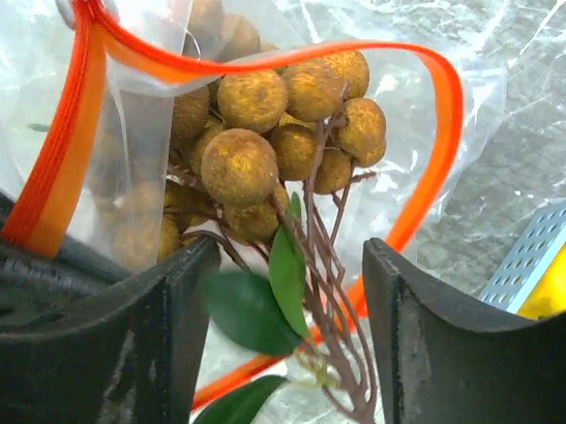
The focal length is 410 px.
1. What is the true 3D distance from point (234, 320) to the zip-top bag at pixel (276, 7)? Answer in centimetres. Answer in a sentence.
The direct distance between point (234, 320) and the zip-top bag at pixel (276, 7) works out to 32.1 centimetres.
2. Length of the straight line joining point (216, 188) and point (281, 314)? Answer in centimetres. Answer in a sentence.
The vector from point (216, 188) to point (281, 314) has a length of 4.8 centimetres.
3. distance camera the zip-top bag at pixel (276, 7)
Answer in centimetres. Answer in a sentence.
The zip-top bag at pixel (276, 7) sits 36.2 centimetres from the camera.
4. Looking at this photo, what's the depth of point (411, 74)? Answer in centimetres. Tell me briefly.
The photo places point (411, 74) at a depth of 34.3 centimetres.
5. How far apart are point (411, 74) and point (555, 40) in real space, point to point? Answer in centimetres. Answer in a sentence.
Point (555, 40) lies at a distance from point (411, 74) of about 13.5 centimetres.
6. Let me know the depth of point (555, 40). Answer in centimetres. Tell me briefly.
The depth of point (555, 40) is 34.0 centimetres.
